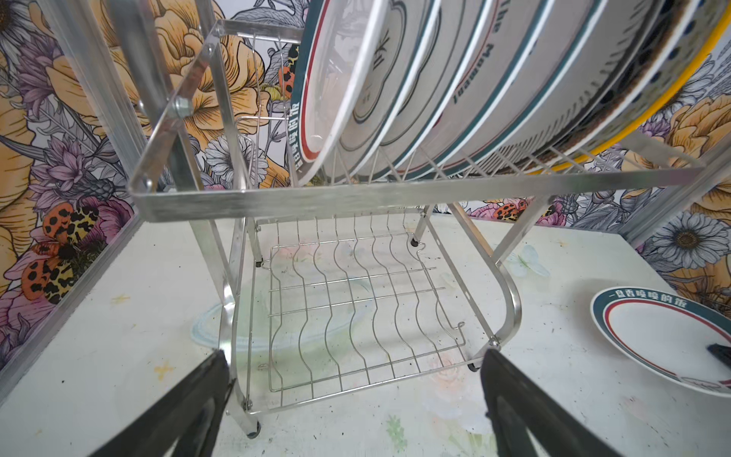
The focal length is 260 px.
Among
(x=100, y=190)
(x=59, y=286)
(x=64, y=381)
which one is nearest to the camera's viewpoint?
(x=64, y=381)

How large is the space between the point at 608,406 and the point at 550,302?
0.511 feet

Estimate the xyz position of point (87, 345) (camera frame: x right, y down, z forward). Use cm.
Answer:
(-35.2, 15.3, 33.7)

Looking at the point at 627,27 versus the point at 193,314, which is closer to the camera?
the point at 627,27

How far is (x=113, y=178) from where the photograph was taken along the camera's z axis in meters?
0.494

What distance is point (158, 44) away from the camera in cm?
11.7

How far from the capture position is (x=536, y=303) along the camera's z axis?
480 mm

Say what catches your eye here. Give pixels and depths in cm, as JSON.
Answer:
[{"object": "teal-rimmed plate", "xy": [652, 336], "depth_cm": 41.8}, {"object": "dish rack", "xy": [356, 193], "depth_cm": 9.9}]

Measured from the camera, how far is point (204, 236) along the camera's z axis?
189mm

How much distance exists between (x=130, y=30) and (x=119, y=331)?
40.1 cm

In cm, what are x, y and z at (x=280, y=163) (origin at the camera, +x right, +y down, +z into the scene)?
(-16.6, -11.6, 56.2)

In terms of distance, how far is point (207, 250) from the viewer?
7.83 inches

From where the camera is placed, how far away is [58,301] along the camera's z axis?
0.408m

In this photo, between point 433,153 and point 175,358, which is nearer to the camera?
point 433,153

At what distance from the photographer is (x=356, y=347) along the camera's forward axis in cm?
38.0

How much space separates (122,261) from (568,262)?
87.0cm

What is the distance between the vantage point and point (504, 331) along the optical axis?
1.031ft

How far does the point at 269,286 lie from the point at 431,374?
28.0 centimetres
